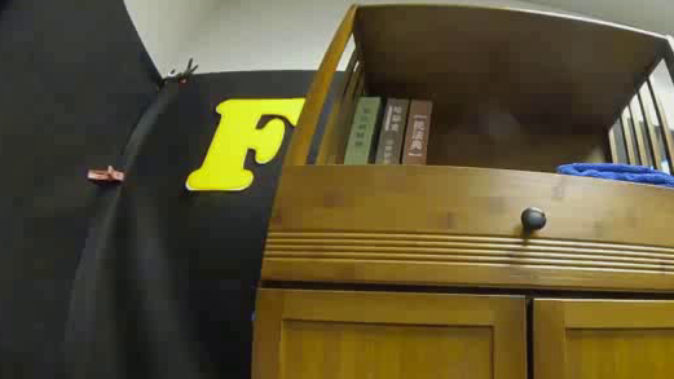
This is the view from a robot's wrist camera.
How far from the camera would you say the small round knob at [532, 219] is? Reply in plain English.
Answer: Around 378 millimeters.
Can you tell me whether the shoe cabinet at [503, 336] or the spot at [421, 118] is closer to the camera? Reply in plain English.
Answer: The nearer one is the shoe cabinet at [503, 336].
Can you tell me which is farther away, the spot at [589, 10] or the spot at [185, 102]? Reply in plain English.
Answer: The spot at [589, 10] is further.
Along the viewing direction, how far away is the spot at [665, 84]? Reply in plain English.
Answer: Maybe 1173 millimeters.
